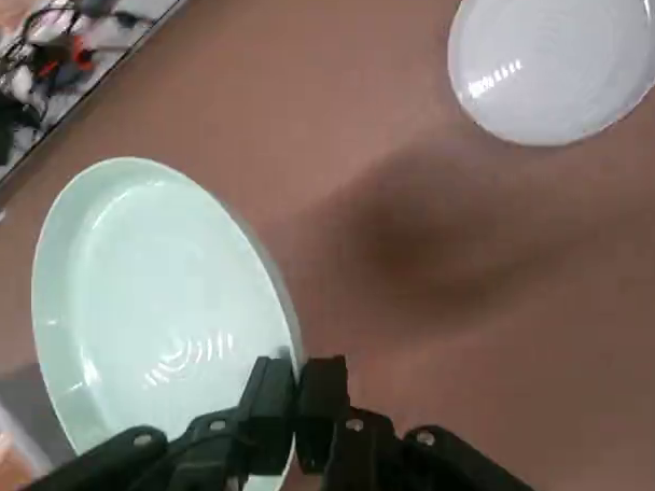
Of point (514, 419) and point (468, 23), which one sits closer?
point (468, 23)

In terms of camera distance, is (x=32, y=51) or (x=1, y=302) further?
(x=1, y=302)

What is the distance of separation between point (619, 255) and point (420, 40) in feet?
0.95

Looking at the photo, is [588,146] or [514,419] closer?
[588,146]

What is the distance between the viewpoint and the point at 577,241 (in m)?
0.41

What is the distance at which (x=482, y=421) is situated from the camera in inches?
19.00

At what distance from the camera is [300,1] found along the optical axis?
45.8cm

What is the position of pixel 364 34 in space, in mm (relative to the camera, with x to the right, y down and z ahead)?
(40, -224, 441)

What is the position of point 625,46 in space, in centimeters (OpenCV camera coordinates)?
(26.3, -17.6, 36.6)

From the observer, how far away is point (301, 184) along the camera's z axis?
0.50m

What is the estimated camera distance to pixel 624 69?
369 mm

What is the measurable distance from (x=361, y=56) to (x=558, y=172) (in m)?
0.23

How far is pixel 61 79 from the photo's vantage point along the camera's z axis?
62.3cm

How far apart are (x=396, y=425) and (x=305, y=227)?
275 mm

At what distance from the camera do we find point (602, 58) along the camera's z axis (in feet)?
1.23

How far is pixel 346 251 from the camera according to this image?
0.50 meters

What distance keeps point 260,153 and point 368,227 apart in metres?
0.16
